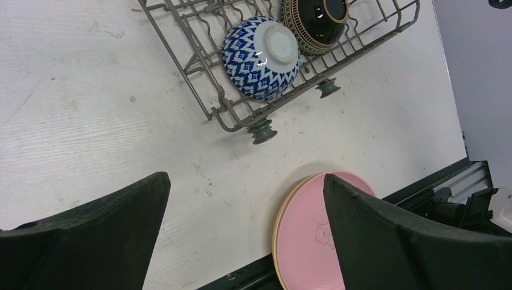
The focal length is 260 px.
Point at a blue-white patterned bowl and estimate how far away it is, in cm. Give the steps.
Position in the image: (260, 46)
Endpoints: (232, 27), (288, 84)
Size in the image = √((288 - 232)² + (84 - 27)²) = 80 px
Physical size ≈ 10.4 cm
Depth = focal length × physical size / size in the image = 260 × 10.4 / 80 = 33.8 cm
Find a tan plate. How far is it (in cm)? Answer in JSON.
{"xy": [303, 181], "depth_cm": 37.0}
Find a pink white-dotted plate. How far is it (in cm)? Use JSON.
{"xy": [306, 264], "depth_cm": 37.9}
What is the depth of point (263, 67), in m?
0.33
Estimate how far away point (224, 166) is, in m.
0.35
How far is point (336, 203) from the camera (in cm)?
12.5
